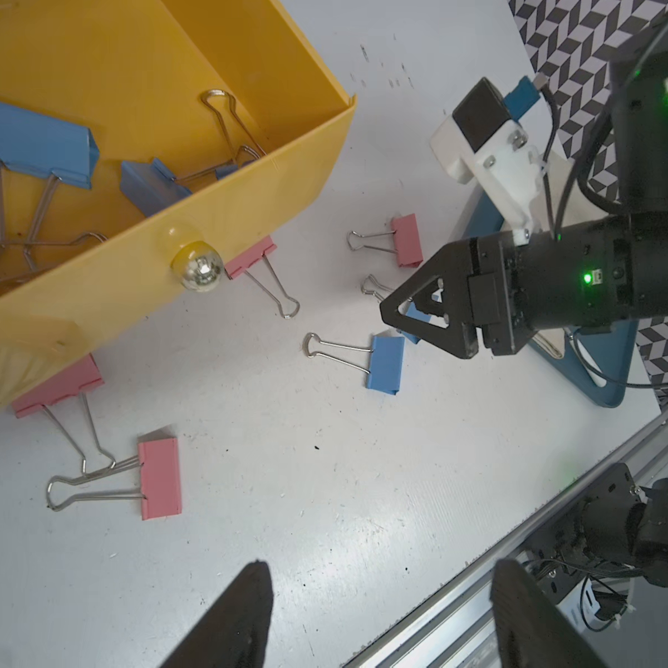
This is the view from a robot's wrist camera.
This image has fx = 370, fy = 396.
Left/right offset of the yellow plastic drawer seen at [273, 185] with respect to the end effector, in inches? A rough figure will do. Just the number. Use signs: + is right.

-2

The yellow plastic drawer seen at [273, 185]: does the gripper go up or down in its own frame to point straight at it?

up

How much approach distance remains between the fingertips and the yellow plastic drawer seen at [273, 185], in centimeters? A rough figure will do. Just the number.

14

